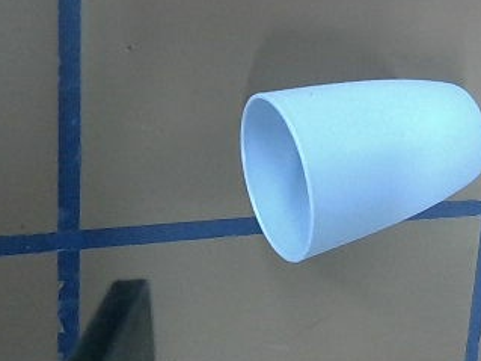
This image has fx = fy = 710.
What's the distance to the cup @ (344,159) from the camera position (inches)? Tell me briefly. The distance from the camera to the cup @ (344,159) is 11.7 in.
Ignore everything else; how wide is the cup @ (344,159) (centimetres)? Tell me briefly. The width across the cup @ (344,159) works out to 6.8 cm.
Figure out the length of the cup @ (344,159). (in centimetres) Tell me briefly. Based on the photo, the length of the cup @ (344,159) is estimated at 11.9 cm.
